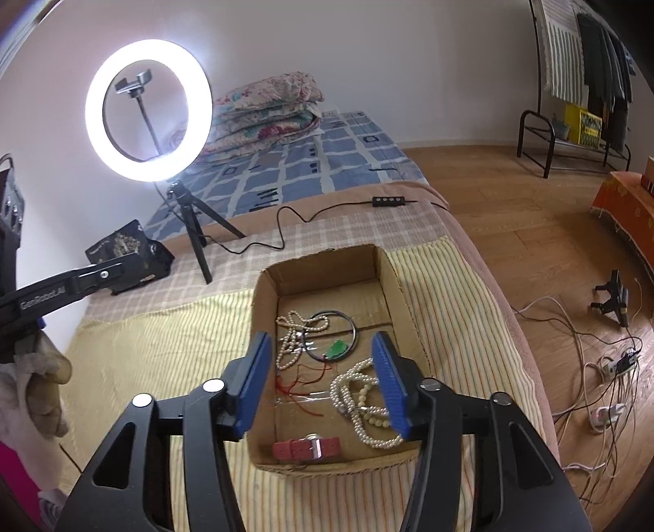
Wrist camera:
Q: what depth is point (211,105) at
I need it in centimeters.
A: Roughly 27.0 cm.
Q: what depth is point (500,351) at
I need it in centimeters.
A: Roughly 24.0 cm.
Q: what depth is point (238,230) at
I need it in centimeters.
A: Roughly 55.1 cm.
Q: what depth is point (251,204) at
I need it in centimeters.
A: Roughly 66.0 cm.
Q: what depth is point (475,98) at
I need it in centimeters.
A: Roughly 115.3 cm.
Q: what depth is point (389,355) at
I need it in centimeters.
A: Roughly 9.5 cm.
